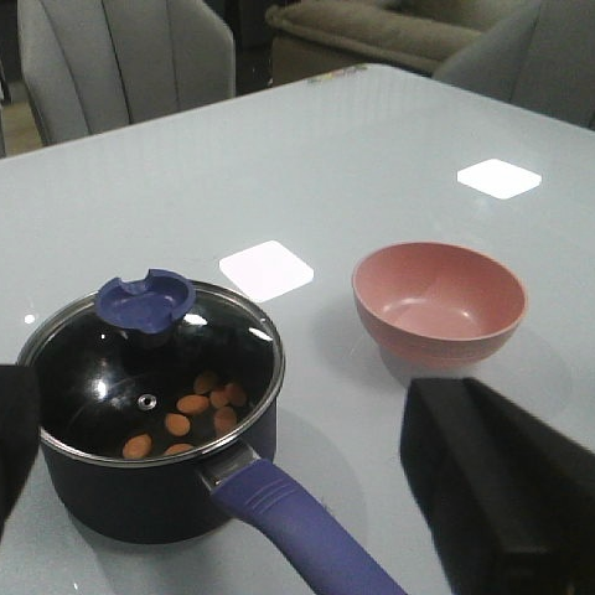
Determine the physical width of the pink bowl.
13.0 cm
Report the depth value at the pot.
49.4 cm
